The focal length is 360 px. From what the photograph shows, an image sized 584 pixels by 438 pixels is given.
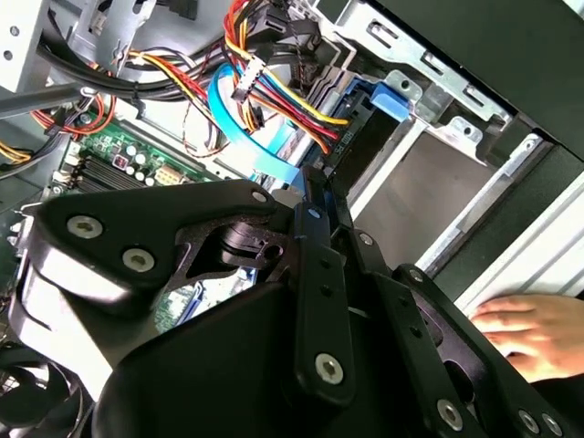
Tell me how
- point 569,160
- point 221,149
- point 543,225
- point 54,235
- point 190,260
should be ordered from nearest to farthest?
point 54,235 < point 190,260 < point 569,160 < point 221,149 < point 543,225

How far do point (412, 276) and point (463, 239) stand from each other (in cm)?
6.4

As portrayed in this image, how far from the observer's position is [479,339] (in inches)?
3.98

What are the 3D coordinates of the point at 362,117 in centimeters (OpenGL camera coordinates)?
(3.2, 4.5, -16.2)

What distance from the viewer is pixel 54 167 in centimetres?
31.9

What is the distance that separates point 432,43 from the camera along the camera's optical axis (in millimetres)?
132

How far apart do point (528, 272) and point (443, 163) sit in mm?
229

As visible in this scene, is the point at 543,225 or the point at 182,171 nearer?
the point at 182,171

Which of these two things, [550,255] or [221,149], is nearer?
[221,149]

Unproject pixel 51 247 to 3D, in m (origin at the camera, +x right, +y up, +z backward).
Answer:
(-0.043, -0.005, -0.064)

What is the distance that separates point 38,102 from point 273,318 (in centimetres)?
23.0

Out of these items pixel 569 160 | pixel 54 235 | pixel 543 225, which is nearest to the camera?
pixel 54 235

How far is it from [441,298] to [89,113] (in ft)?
0.98

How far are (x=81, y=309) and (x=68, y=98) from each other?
242 mm

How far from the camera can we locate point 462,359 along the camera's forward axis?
0.323ft

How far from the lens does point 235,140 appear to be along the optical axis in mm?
152

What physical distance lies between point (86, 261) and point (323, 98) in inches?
6.59

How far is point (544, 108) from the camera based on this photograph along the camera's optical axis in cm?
14.2

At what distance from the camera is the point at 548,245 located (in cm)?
36.8

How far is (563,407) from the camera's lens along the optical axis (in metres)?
0.46

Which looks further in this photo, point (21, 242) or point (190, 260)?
point (21, 242)

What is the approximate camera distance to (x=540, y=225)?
1.178 ft

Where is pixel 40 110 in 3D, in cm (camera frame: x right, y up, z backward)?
(-17.8, 7.6, -25.4)
